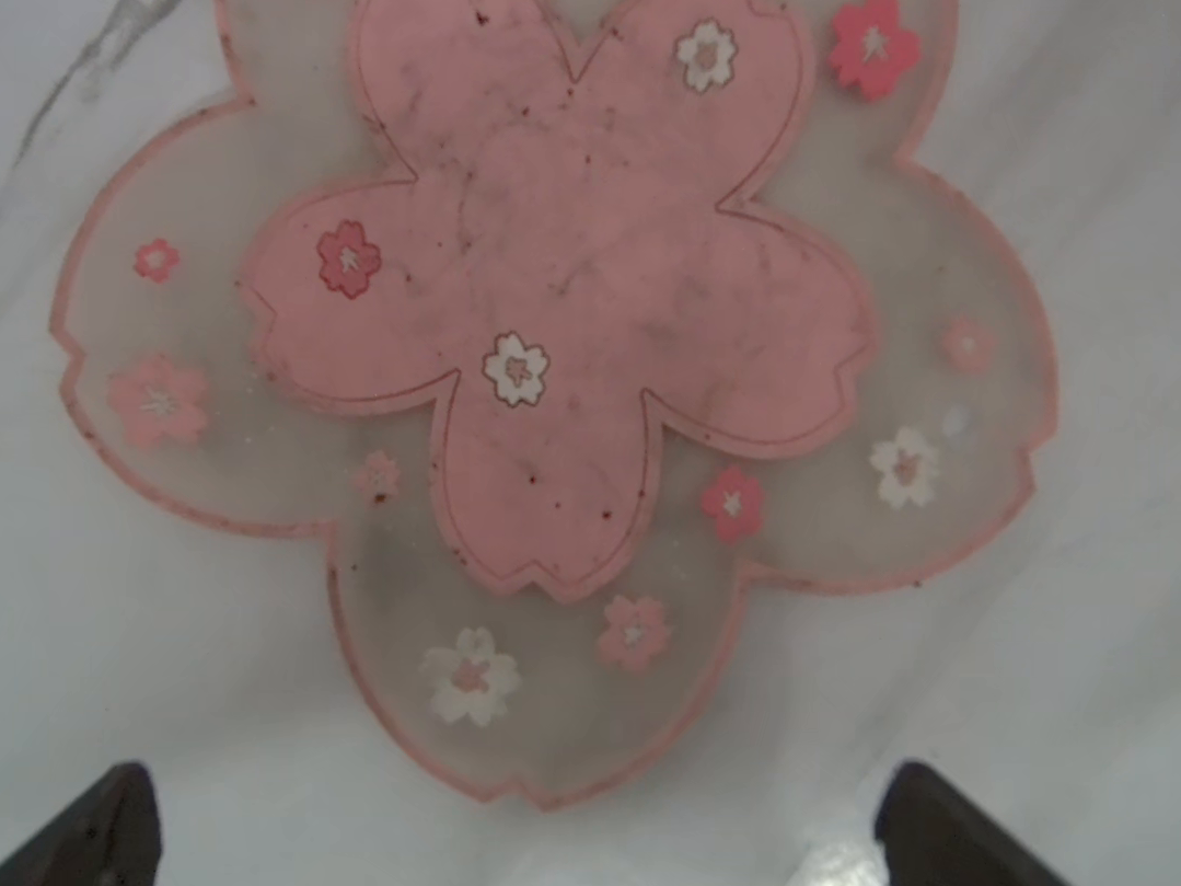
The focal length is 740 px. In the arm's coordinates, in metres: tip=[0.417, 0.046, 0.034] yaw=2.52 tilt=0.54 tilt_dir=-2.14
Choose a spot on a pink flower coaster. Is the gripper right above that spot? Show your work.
Pink flower coaster: pixel (551, 306)
Spot straight below the gripper: (508, 738)
Error right in the image ≈ 0.008 m
Error up in the image ≈ 0.065 m
Image right, in the arm's axes = (cos(yaw), sin(yaw)) = (cos(2.52), sin(2.52)) = (-0.813, 0.582)
Image up, in the arm's axes = (-sin(yaw), cos(yaw)) = (-0.582, -0.813)
Move = error right × image right + error up × image up = 0.008 × (-0.813, 0.582) + 0.065 × (-0.582, -0.813) = (-0.044, -0.048) m
Target = tip + move = (0.417, 0.046) + (-0.044, -0.048) = (0.373, -0.002) m
Distance to move = √((-0.044)² + (-0.048)²) = 0.065 m
Lined up (within 0.02 m)? 0.065 ≥ 0.02, so no
